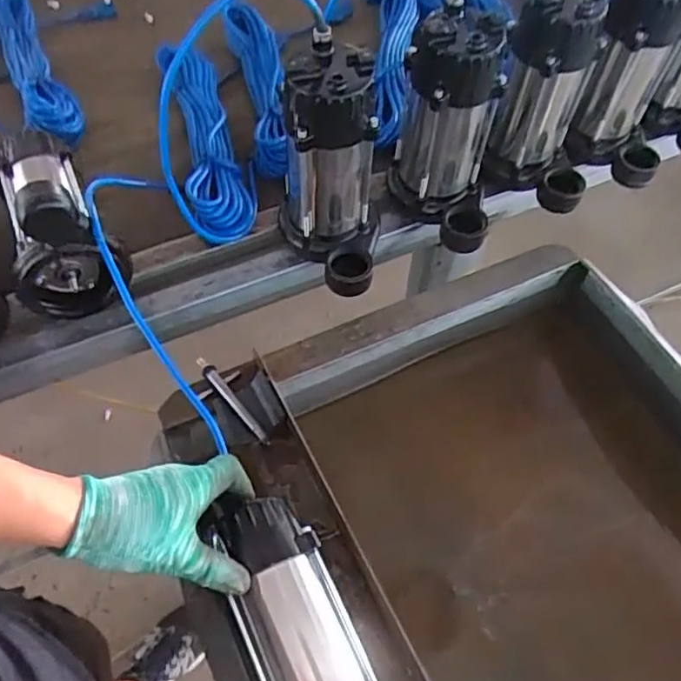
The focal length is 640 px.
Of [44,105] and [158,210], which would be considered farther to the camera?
[44,105]

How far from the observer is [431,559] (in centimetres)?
73.0

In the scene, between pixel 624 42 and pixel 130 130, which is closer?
pixel 624 42

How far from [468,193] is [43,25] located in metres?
0.887

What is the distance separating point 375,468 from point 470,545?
0.462 feet

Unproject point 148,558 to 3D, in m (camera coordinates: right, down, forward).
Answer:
(-0.137, 0.156, 0.449)

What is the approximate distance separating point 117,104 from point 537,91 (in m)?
0.626

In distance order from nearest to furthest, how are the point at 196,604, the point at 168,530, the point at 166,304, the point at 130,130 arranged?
the point at 168,530 → the point at 196,604 → the point at 166,304 → the point at 130,130

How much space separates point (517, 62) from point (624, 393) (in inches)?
20.77

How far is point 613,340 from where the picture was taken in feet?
3.073

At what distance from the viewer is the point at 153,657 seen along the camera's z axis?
1.195 meters

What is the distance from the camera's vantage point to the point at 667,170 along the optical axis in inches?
84.99

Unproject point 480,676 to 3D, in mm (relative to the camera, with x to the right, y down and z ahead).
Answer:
(160, 384, 721)

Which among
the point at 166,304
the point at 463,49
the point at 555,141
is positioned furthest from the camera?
the point at 555,141

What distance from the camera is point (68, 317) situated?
724 millimetres

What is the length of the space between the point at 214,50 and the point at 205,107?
9.00 inches

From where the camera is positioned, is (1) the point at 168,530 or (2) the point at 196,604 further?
(2) the point at 196,604

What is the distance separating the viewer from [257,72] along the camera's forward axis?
3.480 feet

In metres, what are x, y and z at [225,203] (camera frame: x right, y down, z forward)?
(-0.143, -0.169, 0.794)

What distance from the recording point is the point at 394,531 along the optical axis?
28.72 inches

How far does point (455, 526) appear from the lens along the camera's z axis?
0.733 m

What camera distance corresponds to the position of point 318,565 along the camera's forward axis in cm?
51.3

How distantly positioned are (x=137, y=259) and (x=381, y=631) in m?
0.507
